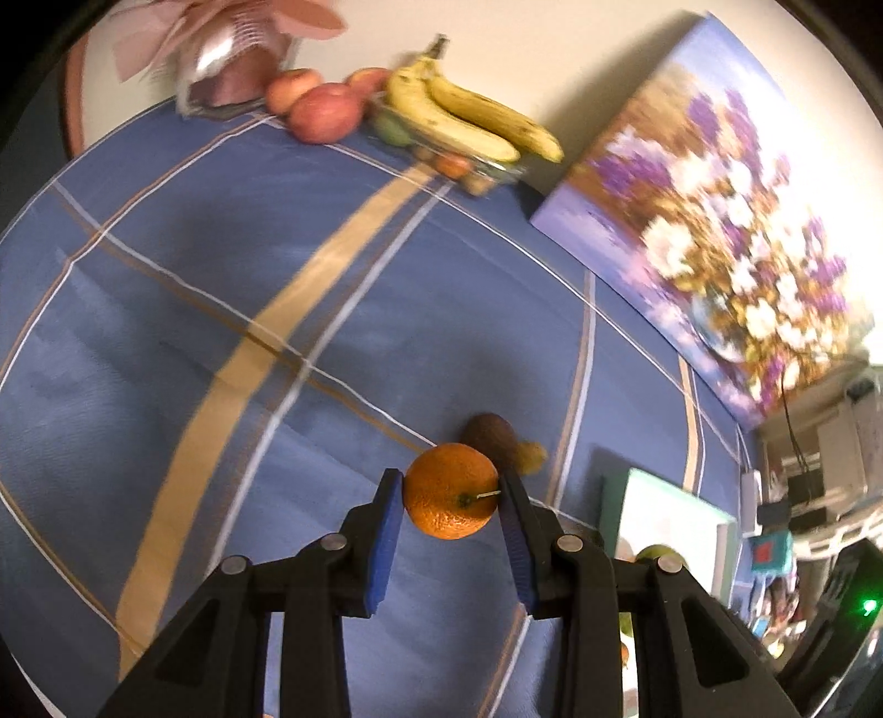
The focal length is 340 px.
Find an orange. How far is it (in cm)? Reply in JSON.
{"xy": [446, 479], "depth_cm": 10.7}
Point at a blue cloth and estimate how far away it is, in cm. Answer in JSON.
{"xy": [170, 434], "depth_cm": 14.1}
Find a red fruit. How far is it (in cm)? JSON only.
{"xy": [326, 113], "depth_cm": 23.2}
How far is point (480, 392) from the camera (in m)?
0.24
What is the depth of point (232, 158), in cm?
21.8
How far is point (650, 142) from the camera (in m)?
0.24
